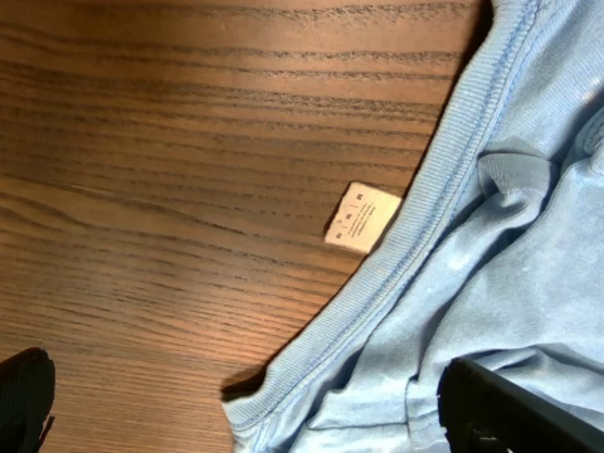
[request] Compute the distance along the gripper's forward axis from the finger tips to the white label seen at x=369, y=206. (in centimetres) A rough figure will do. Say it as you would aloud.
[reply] Eight centimetres
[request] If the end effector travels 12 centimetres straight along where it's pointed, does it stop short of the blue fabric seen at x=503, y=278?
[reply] No
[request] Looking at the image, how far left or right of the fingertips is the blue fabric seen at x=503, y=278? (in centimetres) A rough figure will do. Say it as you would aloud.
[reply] Right ten centimetres
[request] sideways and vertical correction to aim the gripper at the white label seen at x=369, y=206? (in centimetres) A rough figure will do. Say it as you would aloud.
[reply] Right five centimetres, up one centimetre
